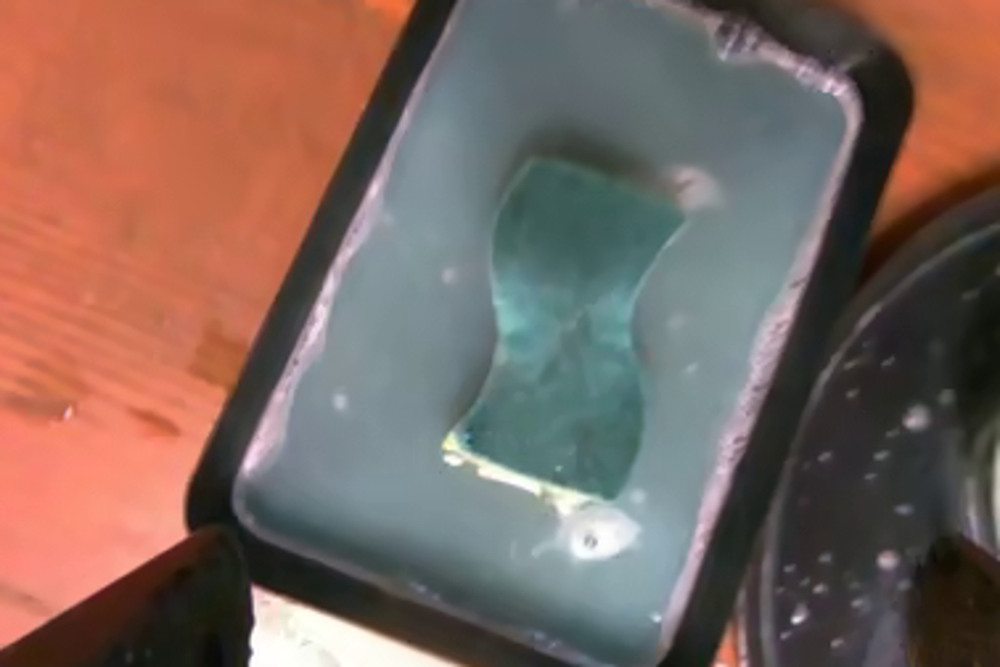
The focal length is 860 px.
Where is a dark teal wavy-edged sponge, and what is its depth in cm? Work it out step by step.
Position in the image: (575, 326)
Opposite edges: (539, 477), (599, 173)
Size in the image = √((599 − 539)² + (477 − 173)²) = 310 px
Actual size ≈ 11.3 cm
Depth = focal length × actual size / size in the image = 860 × 11.3 / 310 = 31.3 cm
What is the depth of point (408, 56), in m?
0.341
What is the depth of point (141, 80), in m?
0.337
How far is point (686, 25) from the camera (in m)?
0.358
